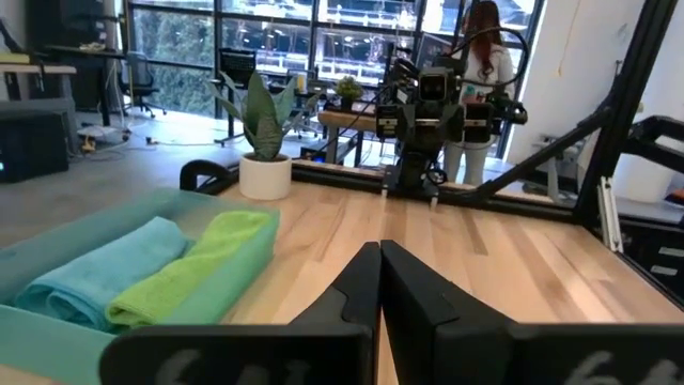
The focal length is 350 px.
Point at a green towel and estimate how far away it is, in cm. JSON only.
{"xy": [148, 301], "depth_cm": 29.6}
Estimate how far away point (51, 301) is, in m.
0.29
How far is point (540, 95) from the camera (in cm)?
374.6
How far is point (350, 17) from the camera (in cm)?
374.3
